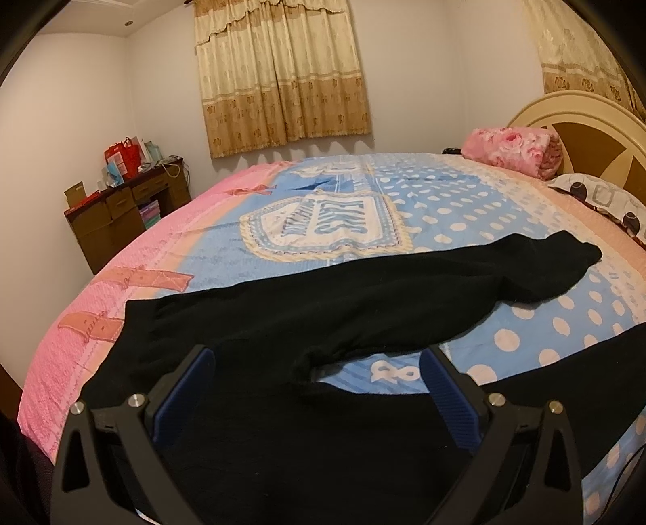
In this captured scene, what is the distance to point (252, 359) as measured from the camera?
21.1 cm

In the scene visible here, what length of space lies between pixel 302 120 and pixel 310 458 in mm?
2218

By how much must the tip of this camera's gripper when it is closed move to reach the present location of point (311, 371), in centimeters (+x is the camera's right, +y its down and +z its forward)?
(-0.4, 4.8, 7.2)

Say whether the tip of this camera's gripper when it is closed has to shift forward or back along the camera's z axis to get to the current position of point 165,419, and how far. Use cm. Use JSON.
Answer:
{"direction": "back", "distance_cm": 7.1}

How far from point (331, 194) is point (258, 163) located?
5.948 ft

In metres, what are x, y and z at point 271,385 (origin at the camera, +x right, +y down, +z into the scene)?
(-0.036, 0.090, 0.188)

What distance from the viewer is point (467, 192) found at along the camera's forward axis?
1.794 feet

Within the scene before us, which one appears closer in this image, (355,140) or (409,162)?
(409,162)

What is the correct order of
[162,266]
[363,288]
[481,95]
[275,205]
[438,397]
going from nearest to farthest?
1. [438,397]
2. [363,288]
3. [162,266]
4. [275,205]
5. [481,95]

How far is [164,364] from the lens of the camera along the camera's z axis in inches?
8.14

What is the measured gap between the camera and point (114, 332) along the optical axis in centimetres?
25.5

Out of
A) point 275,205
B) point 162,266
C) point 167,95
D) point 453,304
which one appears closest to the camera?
point 453,304

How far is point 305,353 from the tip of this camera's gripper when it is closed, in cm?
6.9

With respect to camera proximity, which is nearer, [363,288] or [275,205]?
[363,288]

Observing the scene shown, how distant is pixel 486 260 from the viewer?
280 mm

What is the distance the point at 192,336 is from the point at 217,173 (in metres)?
2.358

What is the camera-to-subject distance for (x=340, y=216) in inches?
18.96

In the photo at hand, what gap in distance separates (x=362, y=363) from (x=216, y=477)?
0.503 feet

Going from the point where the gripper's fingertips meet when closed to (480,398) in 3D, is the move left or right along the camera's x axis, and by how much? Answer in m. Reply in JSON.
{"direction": "right", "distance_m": 0.057}

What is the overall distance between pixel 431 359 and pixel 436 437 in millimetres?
89

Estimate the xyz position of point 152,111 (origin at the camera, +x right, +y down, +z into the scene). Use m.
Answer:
(-1.710, -1.733, 1.731)

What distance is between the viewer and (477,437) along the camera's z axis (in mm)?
52

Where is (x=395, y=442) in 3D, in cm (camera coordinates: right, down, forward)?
(5.5, 11.3, 13.4)

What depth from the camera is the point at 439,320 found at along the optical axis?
0.711ft

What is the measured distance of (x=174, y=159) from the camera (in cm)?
191.4

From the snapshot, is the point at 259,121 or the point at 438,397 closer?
the point at 438,397

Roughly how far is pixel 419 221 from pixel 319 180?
43.3 cm
